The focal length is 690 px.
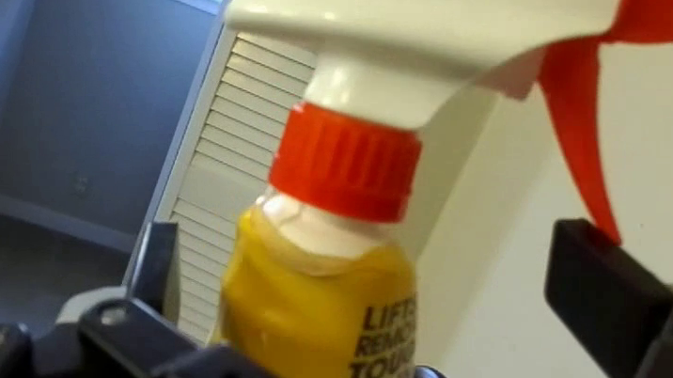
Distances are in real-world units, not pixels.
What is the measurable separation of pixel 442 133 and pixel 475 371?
383mm

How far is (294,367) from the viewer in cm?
15.4

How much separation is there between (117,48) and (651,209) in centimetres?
231.1

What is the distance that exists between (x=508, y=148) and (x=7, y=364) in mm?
1053

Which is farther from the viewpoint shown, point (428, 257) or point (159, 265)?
point (428, 257)

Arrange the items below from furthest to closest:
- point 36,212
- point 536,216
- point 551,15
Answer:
point 36,212
point 536,216
point 551,15

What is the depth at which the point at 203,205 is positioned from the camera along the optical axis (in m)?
1.60

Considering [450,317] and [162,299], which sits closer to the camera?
[162,299]

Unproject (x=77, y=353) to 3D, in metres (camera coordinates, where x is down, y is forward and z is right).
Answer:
(0.027, 0.110, -0.042)

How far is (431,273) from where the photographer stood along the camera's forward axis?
4.050 feet

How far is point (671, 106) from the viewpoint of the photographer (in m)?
0.77

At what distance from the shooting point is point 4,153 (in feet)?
9.03

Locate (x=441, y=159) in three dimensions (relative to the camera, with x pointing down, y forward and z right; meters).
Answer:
(-0.051, 1.196, 0.173)

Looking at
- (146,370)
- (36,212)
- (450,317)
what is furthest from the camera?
(36,212)

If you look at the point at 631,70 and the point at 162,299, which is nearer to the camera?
the point at 162,299

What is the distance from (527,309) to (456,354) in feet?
0.60

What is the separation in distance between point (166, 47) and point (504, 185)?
191.5 cm

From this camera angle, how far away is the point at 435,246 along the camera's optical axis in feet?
4.09

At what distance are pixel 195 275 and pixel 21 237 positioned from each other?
156.3cm

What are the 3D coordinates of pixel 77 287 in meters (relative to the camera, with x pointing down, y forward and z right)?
(0.401, 2.695, -1.045)

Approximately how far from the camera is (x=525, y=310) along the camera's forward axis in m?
0.95

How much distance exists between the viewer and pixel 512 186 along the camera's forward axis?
3.468 feet

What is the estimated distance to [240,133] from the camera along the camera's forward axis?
5.068 feet
